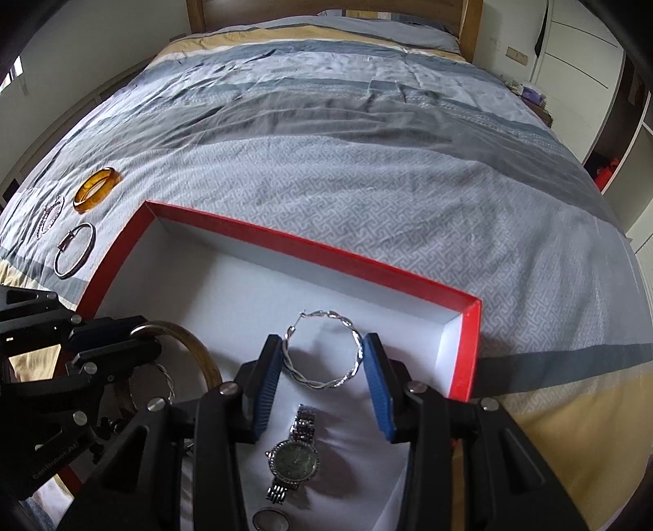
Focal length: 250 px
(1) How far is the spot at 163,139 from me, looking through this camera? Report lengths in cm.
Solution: 25
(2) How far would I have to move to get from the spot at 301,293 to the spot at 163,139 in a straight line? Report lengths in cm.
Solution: 30
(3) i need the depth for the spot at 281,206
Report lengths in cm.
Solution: 17
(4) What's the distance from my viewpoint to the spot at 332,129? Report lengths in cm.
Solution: 22
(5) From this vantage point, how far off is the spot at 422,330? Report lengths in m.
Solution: 0.12
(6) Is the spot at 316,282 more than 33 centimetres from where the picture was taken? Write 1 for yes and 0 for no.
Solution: 0
